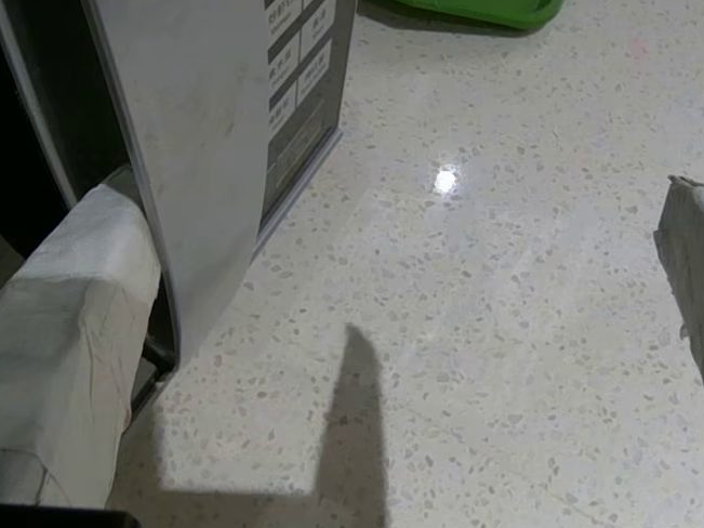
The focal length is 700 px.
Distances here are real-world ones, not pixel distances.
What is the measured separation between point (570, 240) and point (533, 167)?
0.134 feet

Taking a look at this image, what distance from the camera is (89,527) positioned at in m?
0.066

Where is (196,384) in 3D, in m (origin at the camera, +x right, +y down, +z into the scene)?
(-0.059, 0.045, 0.262)

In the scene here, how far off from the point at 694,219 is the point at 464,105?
0.239 m

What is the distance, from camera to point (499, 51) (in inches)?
14.00

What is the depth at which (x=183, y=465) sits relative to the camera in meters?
0.248

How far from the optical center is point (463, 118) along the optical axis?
33.5 centimetres

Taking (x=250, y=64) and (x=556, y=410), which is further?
(x=556, y=410)

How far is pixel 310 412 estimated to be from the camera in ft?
0.856

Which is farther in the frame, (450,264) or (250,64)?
(450,264)

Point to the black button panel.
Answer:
[302, 0]

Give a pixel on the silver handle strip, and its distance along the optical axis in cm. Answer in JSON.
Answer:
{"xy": [171, 54], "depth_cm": 11.3}

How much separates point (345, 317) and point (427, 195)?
71 millimetres

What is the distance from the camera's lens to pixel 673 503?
0.255 metres

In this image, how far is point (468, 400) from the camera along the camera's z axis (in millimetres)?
268

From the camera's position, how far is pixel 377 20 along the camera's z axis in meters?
0.357

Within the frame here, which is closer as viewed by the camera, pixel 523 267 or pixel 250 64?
pixel 250 64

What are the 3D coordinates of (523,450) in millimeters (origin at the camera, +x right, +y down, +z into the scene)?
(64, 69, 260)

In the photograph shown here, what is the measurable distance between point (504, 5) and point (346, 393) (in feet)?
0.724
